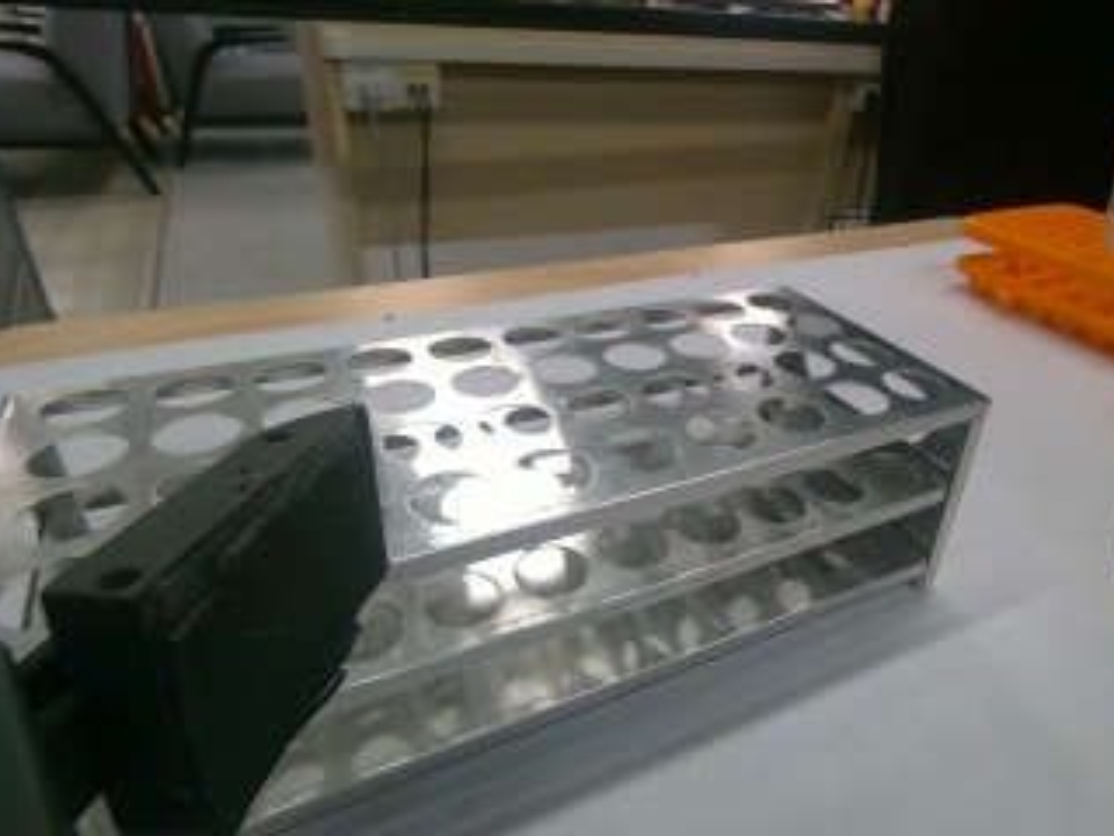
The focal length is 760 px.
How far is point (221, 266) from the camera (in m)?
2.253
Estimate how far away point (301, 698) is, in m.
0.072
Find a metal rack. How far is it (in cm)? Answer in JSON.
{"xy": [670, 468], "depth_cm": 18.1}
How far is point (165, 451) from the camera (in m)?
0.175
